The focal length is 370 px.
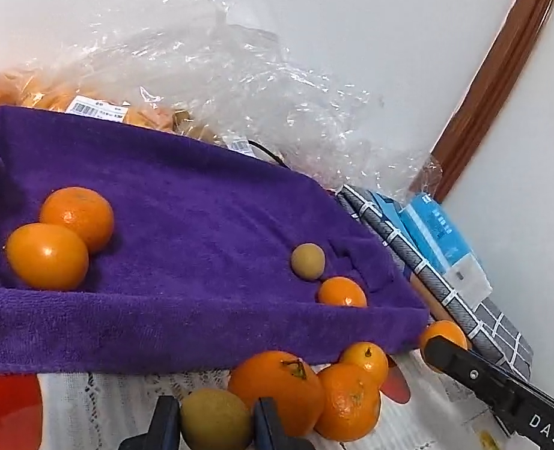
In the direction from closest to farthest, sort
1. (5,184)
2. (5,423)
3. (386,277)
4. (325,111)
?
1. (5,423)
2. (5,184)
3. (386,277)
4. (325,111)

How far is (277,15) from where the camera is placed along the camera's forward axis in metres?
0.448

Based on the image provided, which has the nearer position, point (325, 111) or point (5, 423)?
point (5, 423)

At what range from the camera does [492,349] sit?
0.310 m

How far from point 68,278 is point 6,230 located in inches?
2.50

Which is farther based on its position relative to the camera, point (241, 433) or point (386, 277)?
point (386, 277)

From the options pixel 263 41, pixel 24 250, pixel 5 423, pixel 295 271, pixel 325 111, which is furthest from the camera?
pixel 325 111

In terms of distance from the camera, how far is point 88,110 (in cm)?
31.3

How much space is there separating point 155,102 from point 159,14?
0.123 meters

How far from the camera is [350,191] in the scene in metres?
0.408

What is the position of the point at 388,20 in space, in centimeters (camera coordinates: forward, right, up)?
(52.2, 19.1, 34.3)

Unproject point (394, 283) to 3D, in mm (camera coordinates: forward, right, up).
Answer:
(320, 107, -48)

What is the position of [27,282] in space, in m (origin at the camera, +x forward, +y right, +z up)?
(0.132, -0.106, -0.020)

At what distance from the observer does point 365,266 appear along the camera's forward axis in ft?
1.093

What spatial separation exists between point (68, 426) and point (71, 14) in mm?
419

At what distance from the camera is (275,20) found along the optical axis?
45.2 centimetres

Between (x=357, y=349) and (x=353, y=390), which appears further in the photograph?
(x=357, y=349)

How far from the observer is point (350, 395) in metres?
0.162

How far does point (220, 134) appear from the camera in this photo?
1.266 feet

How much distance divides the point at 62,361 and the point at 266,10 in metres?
0.476

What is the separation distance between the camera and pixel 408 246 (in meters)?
0.367

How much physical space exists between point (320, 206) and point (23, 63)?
36.4cm

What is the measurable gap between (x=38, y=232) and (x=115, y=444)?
0.097 m
